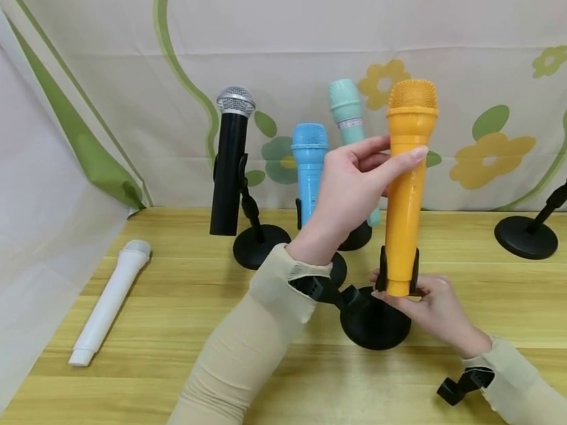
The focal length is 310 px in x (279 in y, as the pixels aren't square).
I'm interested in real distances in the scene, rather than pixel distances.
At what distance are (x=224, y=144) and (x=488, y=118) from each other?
0.425 metres

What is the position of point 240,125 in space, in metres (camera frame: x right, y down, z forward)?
(-0.058, -0.134, 0.456)

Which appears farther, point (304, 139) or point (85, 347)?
point (85, 347)

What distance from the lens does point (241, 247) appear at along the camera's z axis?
0.616 meters

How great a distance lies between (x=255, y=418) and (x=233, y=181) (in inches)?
13.98

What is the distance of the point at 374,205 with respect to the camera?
10.97 inches

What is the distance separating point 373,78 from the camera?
457 mm

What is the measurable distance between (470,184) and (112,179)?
697 millimetres

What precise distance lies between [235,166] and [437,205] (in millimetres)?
449

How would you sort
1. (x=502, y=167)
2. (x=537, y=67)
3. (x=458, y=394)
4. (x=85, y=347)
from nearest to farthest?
(x=458, y=394) → (x=537, y=67) → (x=85, y=347) → (x=502, y=167)

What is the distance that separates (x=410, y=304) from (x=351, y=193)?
0.216m

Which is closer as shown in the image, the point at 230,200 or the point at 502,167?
the point at 230,200

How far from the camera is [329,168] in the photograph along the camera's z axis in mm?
304

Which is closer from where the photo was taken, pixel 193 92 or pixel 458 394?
pixel 458 394

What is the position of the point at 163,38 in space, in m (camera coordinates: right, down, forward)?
(-0.166, -0.270, 0.480)

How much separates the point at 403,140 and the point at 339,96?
18.3 centimetres

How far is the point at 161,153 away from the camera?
0.658 metres

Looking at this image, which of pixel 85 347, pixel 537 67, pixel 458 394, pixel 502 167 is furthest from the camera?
pixel 502 167

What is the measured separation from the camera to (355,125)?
1.441 ft

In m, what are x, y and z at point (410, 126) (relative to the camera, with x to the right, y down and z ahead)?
(0.116, -0.088, 0.277)

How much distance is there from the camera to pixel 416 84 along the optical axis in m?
0.269

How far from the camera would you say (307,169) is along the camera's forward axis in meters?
0.399

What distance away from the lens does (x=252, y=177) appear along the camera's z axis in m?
0.645
